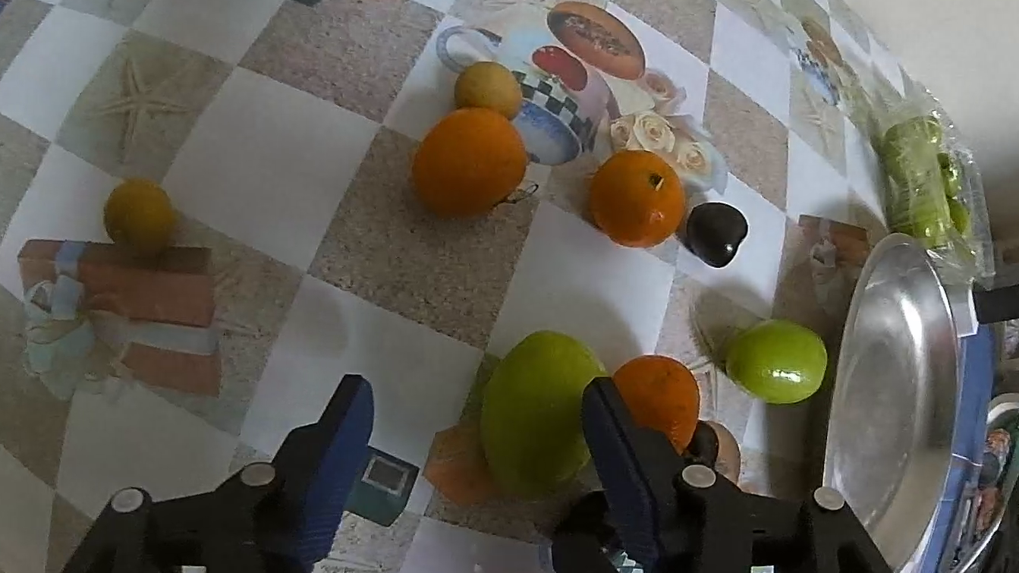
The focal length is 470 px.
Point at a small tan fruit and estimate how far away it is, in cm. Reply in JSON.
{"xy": [484, 85], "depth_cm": 15.7}
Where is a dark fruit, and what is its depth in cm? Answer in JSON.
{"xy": [715, 229], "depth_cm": 17.5}
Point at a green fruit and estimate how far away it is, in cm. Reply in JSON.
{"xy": [534, 445], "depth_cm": 12.5}
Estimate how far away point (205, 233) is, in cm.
14.4
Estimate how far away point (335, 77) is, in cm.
16.7
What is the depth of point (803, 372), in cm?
15.8
